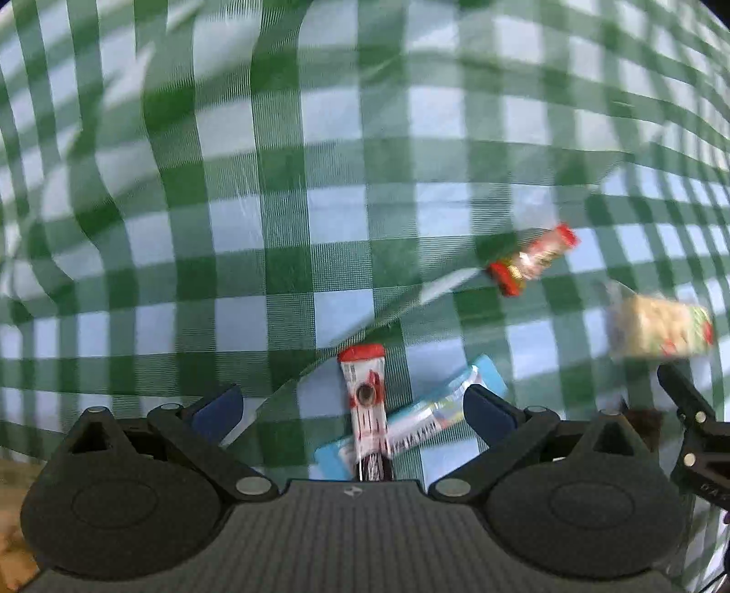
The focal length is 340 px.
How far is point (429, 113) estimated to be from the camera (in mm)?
167

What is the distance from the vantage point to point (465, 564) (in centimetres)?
3.8

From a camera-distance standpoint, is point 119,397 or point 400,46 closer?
point 400,46

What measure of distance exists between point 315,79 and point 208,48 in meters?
0.061

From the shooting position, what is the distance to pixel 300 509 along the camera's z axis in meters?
0.053

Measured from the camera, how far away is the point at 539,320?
179 mm

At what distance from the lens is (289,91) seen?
156mm

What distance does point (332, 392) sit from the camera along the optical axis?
17.2cm

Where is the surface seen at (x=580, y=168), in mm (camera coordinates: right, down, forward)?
(154, -93, 182)

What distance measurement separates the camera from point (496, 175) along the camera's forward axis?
179 mm

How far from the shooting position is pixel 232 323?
0.597 ft

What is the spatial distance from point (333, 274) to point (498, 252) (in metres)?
0.095

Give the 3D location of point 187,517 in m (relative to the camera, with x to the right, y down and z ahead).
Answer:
(-0.029, 0.037, 0.046)

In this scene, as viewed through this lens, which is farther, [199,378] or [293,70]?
[199,378]

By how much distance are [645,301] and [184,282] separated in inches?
11.30

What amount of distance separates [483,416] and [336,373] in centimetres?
8.3

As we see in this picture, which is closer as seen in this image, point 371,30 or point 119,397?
point 371,30

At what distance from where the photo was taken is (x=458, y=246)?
0.184m

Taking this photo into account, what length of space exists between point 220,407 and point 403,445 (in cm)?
9.6

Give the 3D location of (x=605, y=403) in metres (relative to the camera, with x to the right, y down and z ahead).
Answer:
(0.157, 0.063, 0.164)

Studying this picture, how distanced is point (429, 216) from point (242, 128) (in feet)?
0.380
